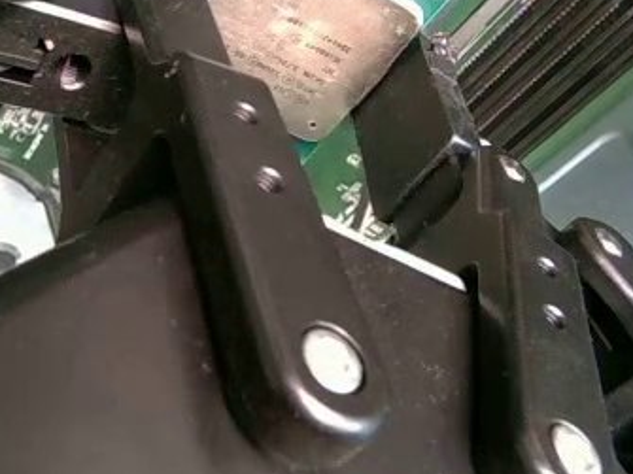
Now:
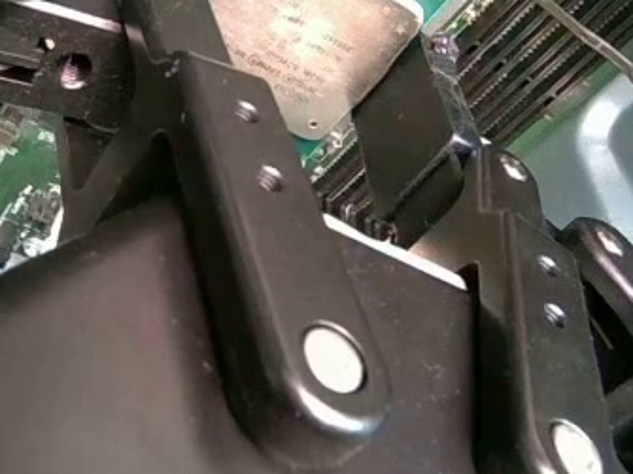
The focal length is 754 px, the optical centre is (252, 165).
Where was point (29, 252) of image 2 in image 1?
hidden
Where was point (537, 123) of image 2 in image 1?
out of view
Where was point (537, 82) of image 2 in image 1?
out of view
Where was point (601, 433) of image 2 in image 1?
on the gripper
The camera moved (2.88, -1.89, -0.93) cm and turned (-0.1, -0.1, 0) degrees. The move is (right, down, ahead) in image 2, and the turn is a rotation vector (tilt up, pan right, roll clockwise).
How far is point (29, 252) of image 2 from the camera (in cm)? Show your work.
Same point in image 1: hidden, so can't triangulate
Estimated depth ≈ 26.9 cm
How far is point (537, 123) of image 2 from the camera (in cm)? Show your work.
Same point in image 1: out of view, so can't triangulate
Estimated depth ≈ 22.6 cm
